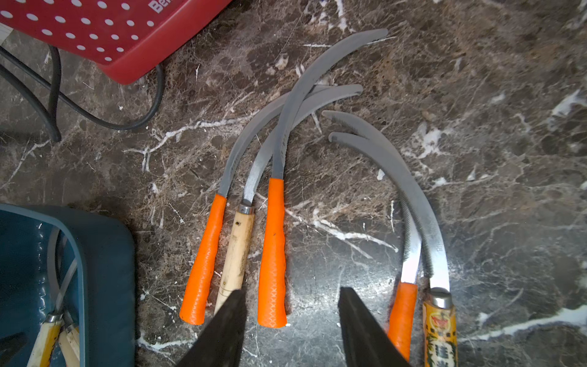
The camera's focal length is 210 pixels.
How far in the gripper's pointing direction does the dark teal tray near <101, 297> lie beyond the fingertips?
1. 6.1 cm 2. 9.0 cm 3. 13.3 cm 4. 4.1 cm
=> 2
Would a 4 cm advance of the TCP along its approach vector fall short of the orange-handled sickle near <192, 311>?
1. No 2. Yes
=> 2
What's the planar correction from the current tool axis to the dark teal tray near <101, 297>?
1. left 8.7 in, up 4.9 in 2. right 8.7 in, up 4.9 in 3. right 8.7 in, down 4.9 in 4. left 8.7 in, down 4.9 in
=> 4
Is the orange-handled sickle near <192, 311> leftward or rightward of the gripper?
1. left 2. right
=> 1
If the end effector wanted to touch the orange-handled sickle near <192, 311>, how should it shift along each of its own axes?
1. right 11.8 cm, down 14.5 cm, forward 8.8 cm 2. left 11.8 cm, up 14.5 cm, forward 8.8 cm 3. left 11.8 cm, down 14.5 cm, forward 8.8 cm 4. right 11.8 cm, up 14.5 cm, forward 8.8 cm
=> 3
